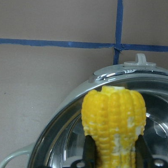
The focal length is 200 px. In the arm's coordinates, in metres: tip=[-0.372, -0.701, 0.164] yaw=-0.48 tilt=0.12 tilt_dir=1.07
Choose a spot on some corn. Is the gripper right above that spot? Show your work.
Corn: at (114, 114)
Where the gripper would land: (113, 147)
Error right in the picture ≈ 0.000 m
Error up in the picture ≈ 0.030 m
Picture right, in the arm's axes = (cos(yaw), sin(yaw)) = (cos(-0.48), sin(-0.48)) = (0.887, -0.462)
Picture up, in the arm's axes = (-sin(yaw), cos(yaw)) = (0.462, 0.887)
Move = error right × picture right + error up × picture up = 0.000 × (0.887, -0.462) + 0.030 × (0.462, 0.887) = (0.014, 0.027) m
New position = tip + move = (-0.372, -0.701) + (0.014, 0.027) = (-0.358, -0.674) m
Length of the move = √(0.014² + 0.027²) = 0.030 m
Lined up (within 0.02 m)? 0.030 ≥ 0.02, so no
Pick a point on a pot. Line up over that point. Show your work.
Pot: at (139, 74)
Where the gripper would land: (113, 147)
Error right in the picture ≈ 0.029 m
Error up in the picture ≈ 0.060 m
Picture right, in the arm's axes = (cos(yaw), sin(yaw)) = (cos(-0.48), sin(-0.48)) = (0.887, -0.462)
Picture up, in the arm's axes = (-sin(yaw), cos(yaw)) = (0.462, 0.887)
Move = error right × picture right + error up × picture up = 0.029 × (0.887, -0.462) + 0.060 × (0.462, 0.887) = (0.053, 0.040) m
New position = tip + move = (-0.372, -0.701) + (0.053, 0.040) = (-0.319, -0.661) m
Length of the move = √(0.053² + 0.040²) = 0.066 m
Lined up to begin with (within 0.02 m)? 0.066 ≥ 0.02, so no
